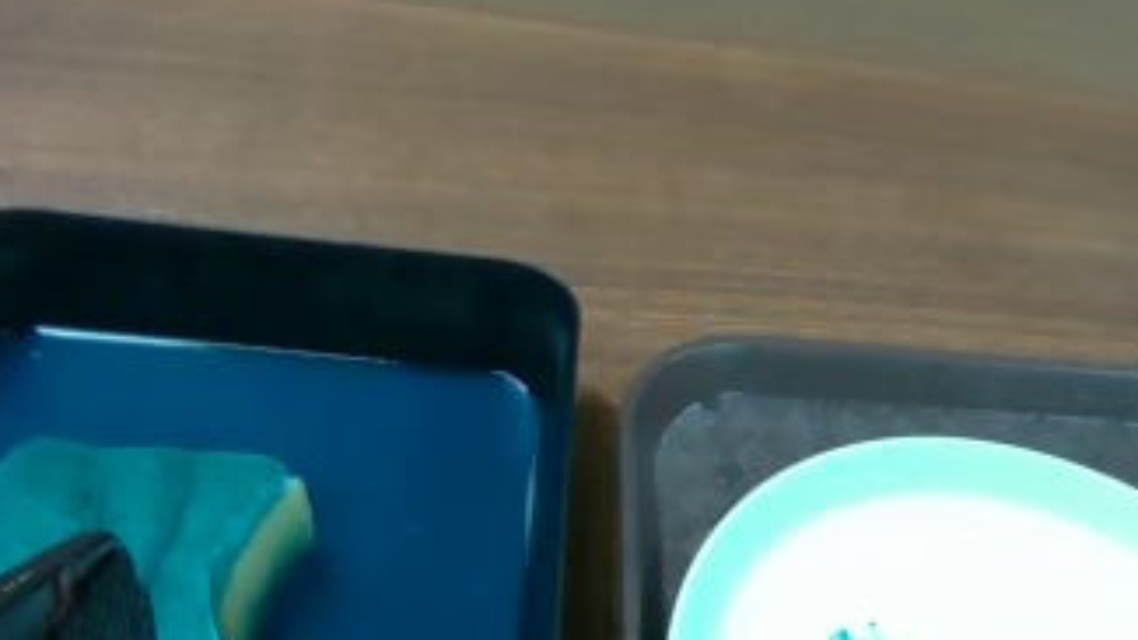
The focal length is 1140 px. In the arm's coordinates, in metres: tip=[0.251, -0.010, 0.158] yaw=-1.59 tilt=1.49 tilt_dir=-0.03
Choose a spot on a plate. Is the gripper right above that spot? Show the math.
Plate: pixel (975, 638)
Spot straight below the gripper: below the picture
Error right in the picture ≈ 0.100 m
Error up in the picture ≈ 0.135 m
Picture right, in the arm's axes = (cos(yaw), sin(yaw)) = (cos(-1.59), sin(-1.59)) = (-0.019, -1.000)
Picture up, in the arm's axes = (-sin(yaw), cos(yaw)) = (1.000, -0.019)
Move = error right * picture right + error up * picture up = 0.100 * (-0.019, -1.000) + 0.135 * (1.000, -0.019) = (0.133, -0.103) m
Goal = tip + move = (0.251, -0.010) + (0.133, -0.103) = (0.384, -0.113) m
Length of the move = sqrt(0.133^2 + (-0.103)^2) = 0.168 m
Lined up (within 0.02 m)? 0.168 >= 0.02, so no
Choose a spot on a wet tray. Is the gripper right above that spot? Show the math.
Wet tray: pixel (740, 403)
Spot straight below the gripper: below the picture
Error right in the picture ≈ 0.038 m
Error up in the picture ≈ 0.219 m
Picture right, in the arm's axes = (cos(yaw), sin(yaw)) = (cos(-1.59), sin(-1.59)) = (-0.019, -1.000)
Picture up, in the arm's axes = (-sin(yaw), cos(yaw)) = (1.000, -0.019)
Move = error right * picture right + error up * picture up = 0.038 * (-0.019, -1.000) + 0.219 * (1.000, -0.019) = (0.218, -0.042) m
Goal = tip + move = (0.251, -0.010) + (0.218, -0.042) = (0.469, -0.052) m
Length of the move = sqrt(0.218^2 + (-0.042)^2) = 0.222 m
Lined up (within 0.02 m)? 0.222 >= 0.02, so no
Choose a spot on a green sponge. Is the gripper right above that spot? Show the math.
Green sponge: pixel (204, 508)
Spot straight below the gripper: below the picture
Error right in the picture ≈ -0.094 m
Error up in the picture ≈ 0.122 m
Picture right, in the arm's axes = (cos(yaw), sin(yaw)) = (cos(-1.59), sin(-1.59)) = (-0.019, -1.000)
Picture up, in the arm's axes = (-sin(yaw), cos(yaw)) = (1.000, -0.019)
Move = error right * picture right + error up * picture up = -0.094 * (-0.019, -1.000) + 0.122 * (1.000, -0.019) = (0.124, 0.092) m
Goal = tip + move = (0.251, -0.010) + (0.124, 0.092) = (0.375, 0.082) m
Length of the move = sqrt(0.124^2 + 0.092^2) = 0.154 m
Lined up (within 0.02 m)? 0.154 >= 0.02, so no
